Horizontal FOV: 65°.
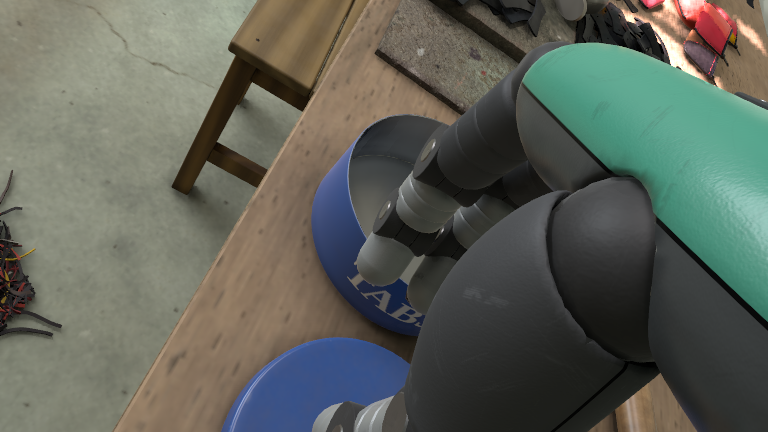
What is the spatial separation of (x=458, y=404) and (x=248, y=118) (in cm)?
128.8

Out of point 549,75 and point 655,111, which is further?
point 549,75

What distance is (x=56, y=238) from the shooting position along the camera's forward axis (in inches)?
39.78

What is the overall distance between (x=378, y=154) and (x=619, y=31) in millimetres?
504

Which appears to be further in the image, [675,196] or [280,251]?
[280,251]

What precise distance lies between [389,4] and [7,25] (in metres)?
0.901

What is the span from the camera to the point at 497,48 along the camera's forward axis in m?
0.667

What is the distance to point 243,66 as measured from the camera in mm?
888

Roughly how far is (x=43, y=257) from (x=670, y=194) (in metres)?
1.080

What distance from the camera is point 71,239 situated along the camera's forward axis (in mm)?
1022

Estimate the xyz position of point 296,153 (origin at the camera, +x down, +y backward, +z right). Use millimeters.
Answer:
(-48, -464, -67)

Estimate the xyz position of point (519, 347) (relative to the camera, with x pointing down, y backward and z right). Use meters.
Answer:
(0.021, -0.099, 0.022)

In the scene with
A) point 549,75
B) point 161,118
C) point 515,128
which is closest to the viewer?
point 549,75

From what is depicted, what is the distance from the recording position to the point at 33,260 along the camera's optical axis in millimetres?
976

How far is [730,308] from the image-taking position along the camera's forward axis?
2.88 inches

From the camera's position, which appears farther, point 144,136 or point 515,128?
point 144,136

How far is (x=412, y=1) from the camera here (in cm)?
62.6

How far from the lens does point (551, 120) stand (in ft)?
0.413

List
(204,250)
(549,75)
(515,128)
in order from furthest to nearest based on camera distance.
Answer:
(204,250) > (515,128) > (549,75)

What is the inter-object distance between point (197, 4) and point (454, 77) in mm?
1021

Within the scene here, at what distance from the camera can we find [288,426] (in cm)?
34.5

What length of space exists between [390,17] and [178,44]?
87.5 cm

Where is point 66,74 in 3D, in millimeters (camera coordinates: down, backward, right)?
(-270, -1160, -607)
